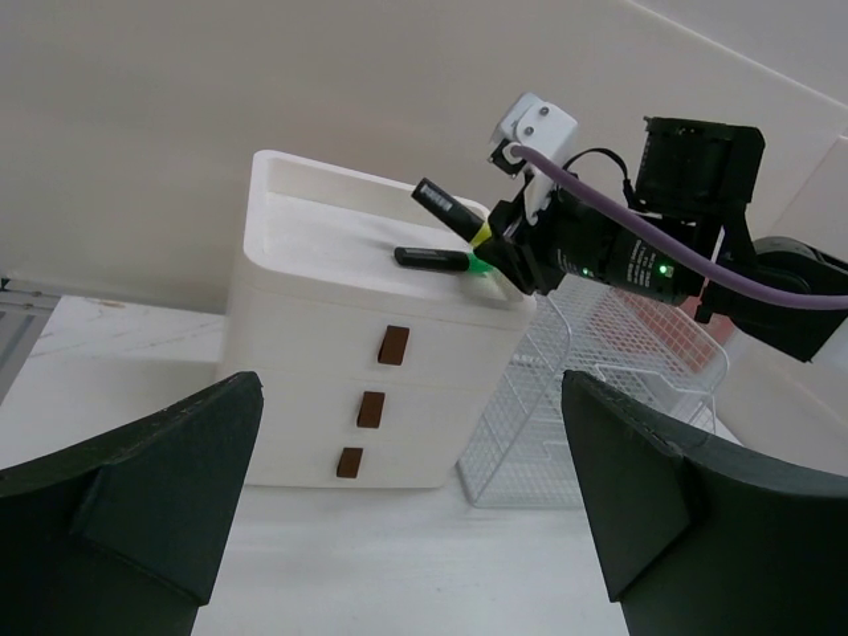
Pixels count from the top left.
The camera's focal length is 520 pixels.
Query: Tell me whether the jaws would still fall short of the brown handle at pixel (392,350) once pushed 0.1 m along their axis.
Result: Yes.
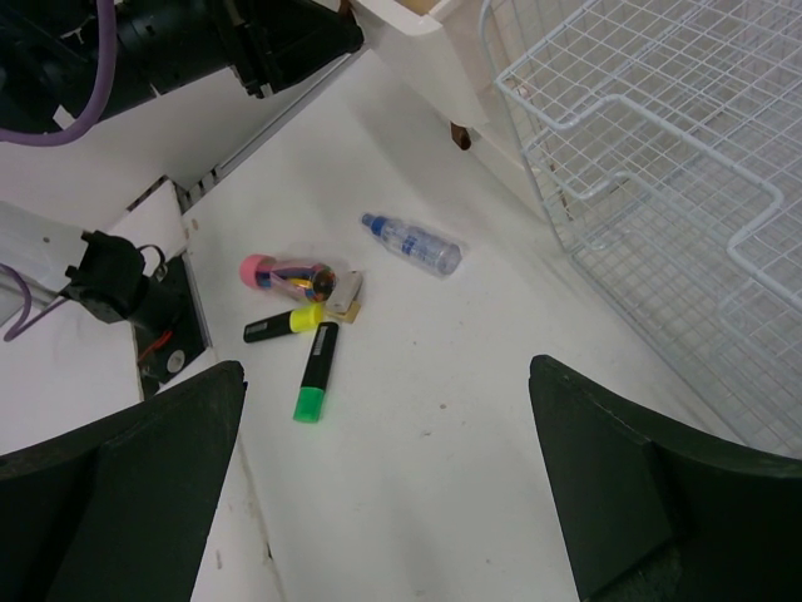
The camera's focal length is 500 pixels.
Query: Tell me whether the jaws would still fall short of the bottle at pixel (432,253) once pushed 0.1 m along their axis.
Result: Yes.
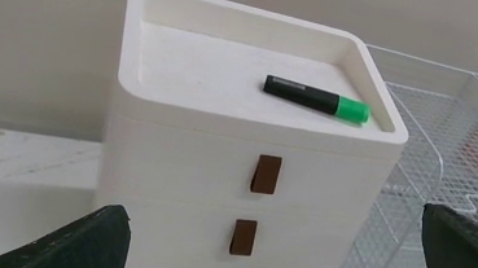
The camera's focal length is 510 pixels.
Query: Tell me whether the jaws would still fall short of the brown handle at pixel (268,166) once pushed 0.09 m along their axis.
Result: Yes.
